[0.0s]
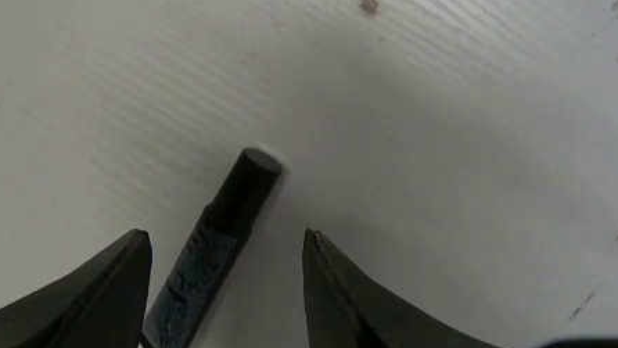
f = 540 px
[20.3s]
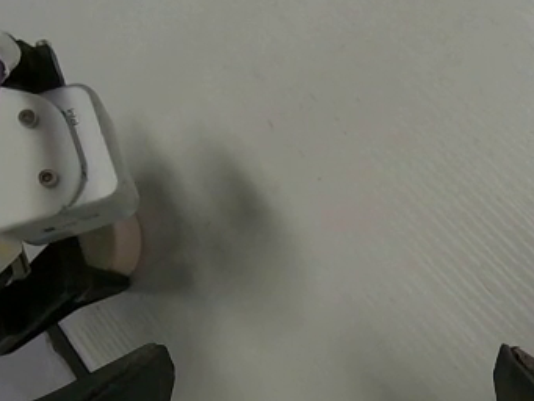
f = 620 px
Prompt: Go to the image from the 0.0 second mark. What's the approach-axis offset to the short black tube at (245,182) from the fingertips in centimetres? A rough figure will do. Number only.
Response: 4

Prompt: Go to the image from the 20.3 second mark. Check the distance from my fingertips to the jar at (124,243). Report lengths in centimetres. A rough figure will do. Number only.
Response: 23

